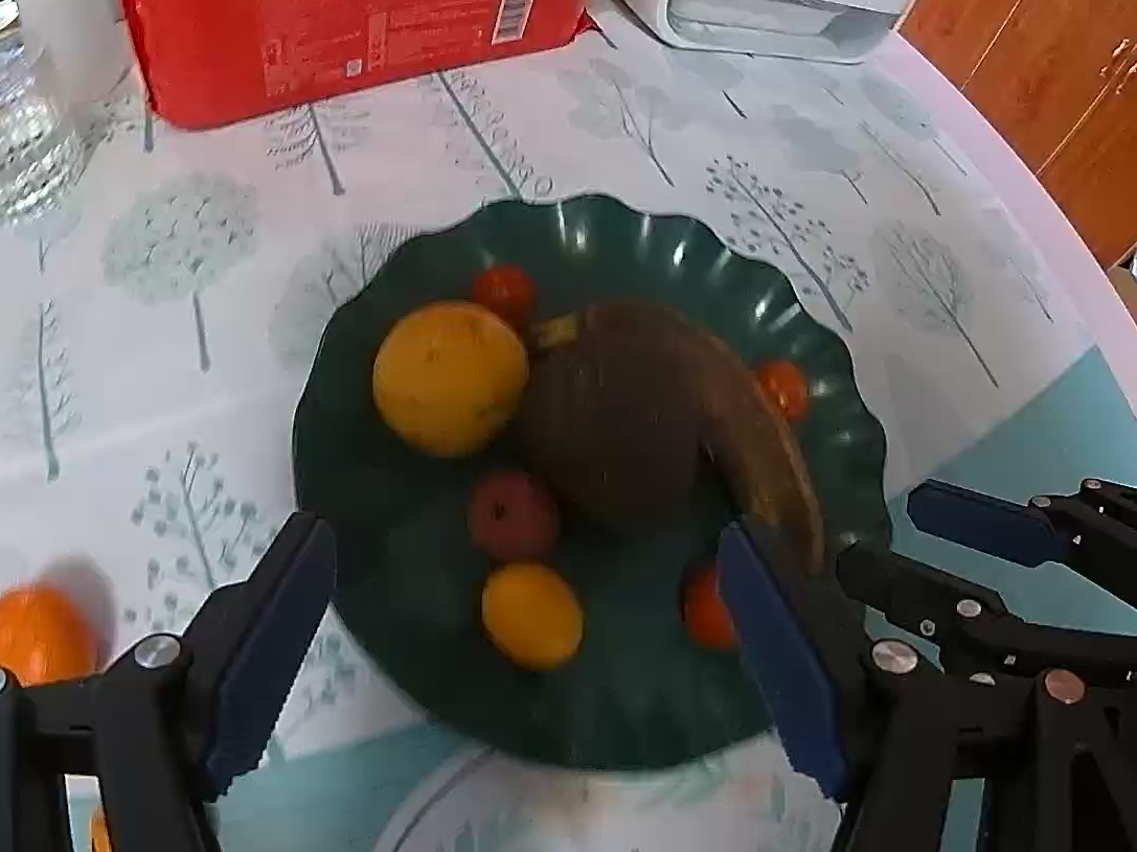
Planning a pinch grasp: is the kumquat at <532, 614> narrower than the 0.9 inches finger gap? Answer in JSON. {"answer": false}
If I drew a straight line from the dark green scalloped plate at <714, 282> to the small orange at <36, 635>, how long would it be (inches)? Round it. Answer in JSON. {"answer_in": 12}
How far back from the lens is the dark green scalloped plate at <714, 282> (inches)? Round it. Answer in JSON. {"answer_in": 11}
